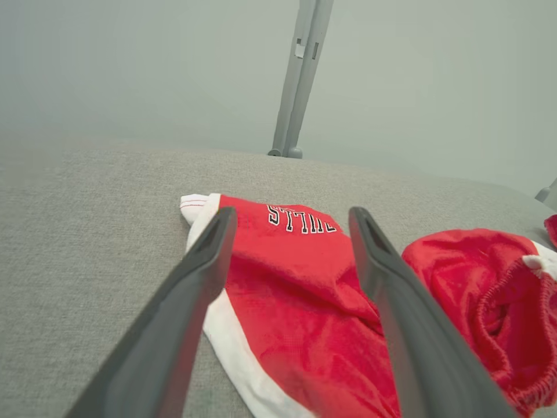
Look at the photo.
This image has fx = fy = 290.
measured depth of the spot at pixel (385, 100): 71.9 cm
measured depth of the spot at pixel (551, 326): 16.4 cm
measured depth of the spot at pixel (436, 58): 66.6 cm
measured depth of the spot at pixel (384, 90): 70.1 cm
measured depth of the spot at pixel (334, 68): 65.8 cm
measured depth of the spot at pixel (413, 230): 33.4 cm
